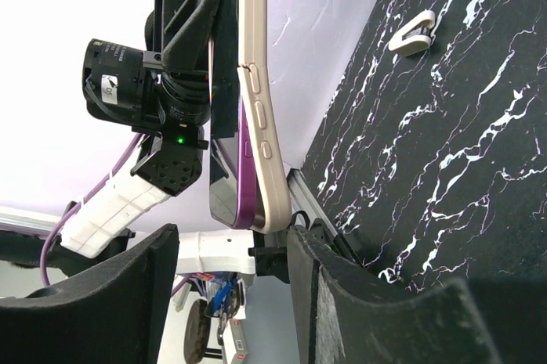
What's the left-right separation from the fingertips to the purple phone seen at (243, 183)?
-> 0.2 inches to the right
Can you confirm the jaws are lined up with the beige case seen at (261, 133) to within 0.6 inches?
[A] Yes
[B] No
-> B
If the gripper moves 1.9 inches in the direction it points, is it still short of the beige case seen at (261, 133), or not?
[A] Yes
[B] No
-> B
